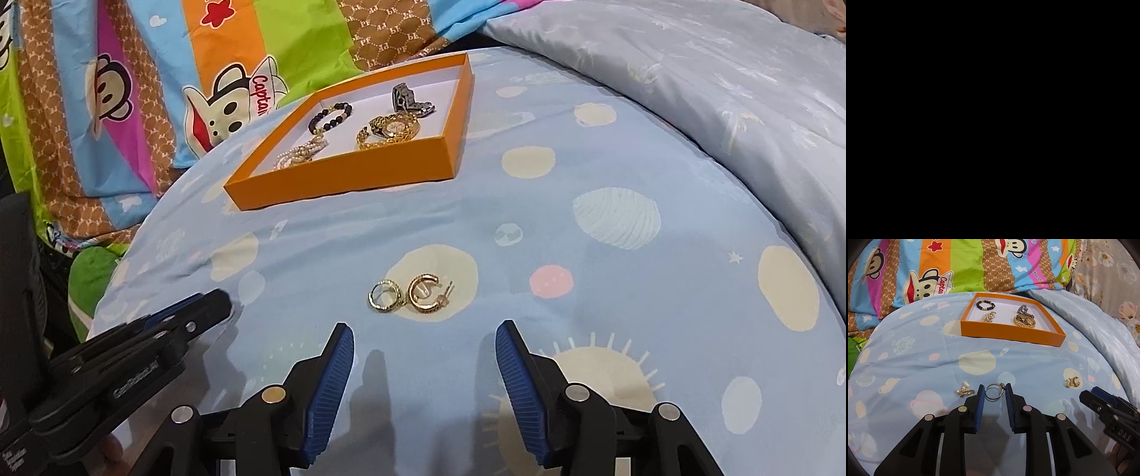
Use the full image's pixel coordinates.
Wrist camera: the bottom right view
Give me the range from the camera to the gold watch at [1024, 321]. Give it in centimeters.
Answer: ~25.4 centimeters
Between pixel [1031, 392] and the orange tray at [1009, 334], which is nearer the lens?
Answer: pixel [1031, 392]
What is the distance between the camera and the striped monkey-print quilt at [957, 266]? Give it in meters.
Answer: ~0.335 meters
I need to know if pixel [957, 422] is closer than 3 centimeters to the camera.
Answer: no
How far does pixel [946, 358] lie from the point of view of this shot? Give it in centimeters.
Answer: ~16.2 centimeters
